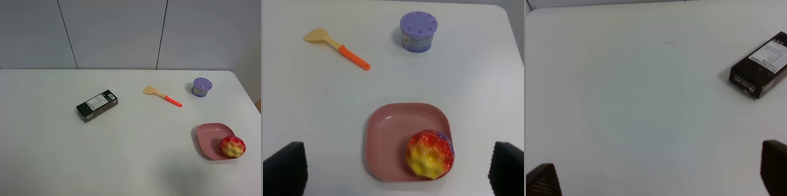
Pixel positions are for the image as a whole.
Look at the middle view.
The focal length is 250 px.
Input: Determine whether the ball at column 430, row 154 is wider than 3 cm. Write 1 for yes and 0 for no.
Output: 1
Input: Report the depth value at the ball at column 430, row 154. (Unit: cm)
Output: 32.2
